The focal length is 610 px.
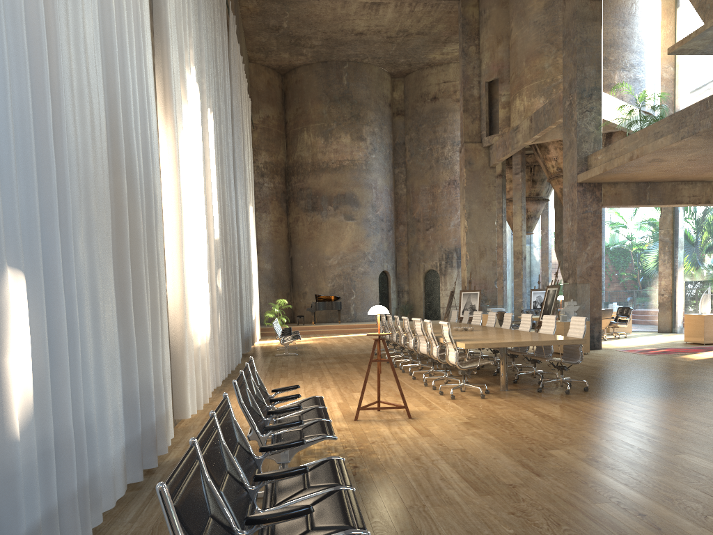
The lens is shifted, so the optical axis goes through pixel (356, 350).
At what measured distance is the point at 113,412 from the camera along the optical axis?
400 cm

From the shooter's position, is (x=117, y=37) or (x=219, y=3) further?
(x=219, y=3)

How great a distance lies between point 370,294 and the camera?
89.8ft

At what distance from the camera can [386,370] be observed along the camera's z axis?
453 inches

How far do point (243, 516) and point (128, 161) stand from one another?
10.2 feet

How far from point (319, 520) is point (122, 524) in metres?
1.76

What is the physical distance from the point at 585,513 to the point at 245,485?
6.99 ft

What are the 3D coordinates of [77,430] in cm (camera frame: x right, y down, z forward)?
(-149, 43, 326)

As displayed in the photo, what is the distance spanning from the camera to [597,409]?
23.3 feet

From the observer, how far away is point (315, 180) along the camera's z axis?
88.1 ft

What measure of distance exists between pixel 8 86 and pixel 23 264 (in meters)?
0.75

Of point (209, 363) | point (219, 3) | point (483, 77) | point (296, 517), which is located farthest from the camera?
point (483, 77)

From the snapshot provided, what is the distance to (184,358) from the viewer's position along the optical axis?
681 centimetres

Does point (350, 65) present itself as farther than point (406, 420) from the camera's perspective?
Yes

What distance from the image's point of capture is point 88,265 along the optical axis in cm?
368

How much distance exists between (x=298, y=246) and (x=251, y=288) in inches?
375

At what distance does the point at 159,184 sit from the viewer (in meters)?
5.66

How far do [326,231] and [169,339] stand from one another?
68.2 ft

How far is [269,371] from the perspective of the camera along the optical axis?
12004mm

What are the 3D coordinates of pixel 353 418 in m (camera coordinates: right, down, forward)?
(-0.04, 0.78, 7.03)

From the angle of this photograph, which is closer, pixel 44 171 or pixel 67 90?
pixel 44 171

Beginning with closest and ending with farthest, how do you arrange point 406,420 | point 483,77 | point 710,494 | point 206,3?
1. point 710,494
2. point 406,420
3. point 206,3
4. point 483,77

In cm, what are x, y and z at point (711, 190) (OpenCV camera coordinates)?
(835, -375, 1438)
